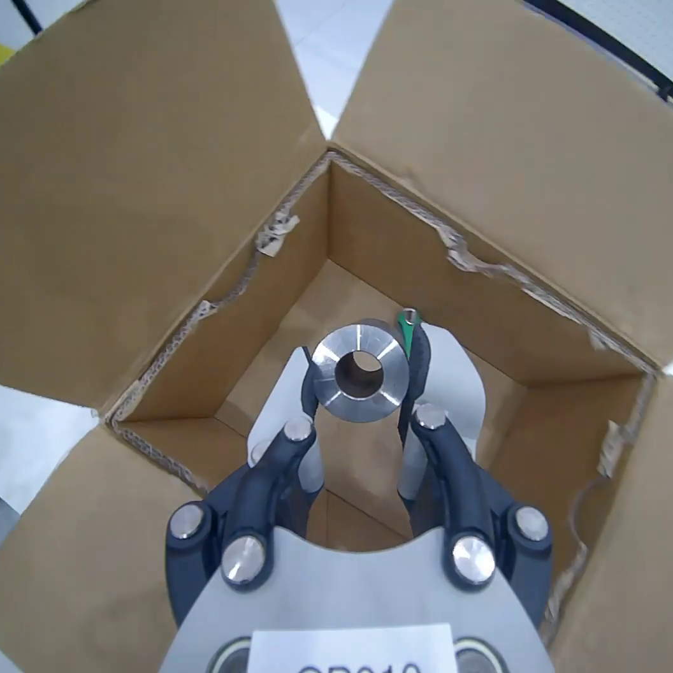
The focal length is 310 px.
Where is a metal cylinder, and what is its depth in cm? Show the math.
Position in the image: (369, 393)
Endpoints: (345, 325), (374, 421)
Apparent size = sqrt((374 - 345)^2 + (421 - 325)^2) = 100 px
Actual size: about 3.7 cm
Distance from the camera = focal length * actual size / apparent size = 310 * 3.7 / 100 = 11.5 cm
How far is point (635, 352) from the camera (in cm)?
21.6
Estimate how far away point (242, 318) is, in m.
0.25
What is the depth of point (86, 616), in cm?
14.3
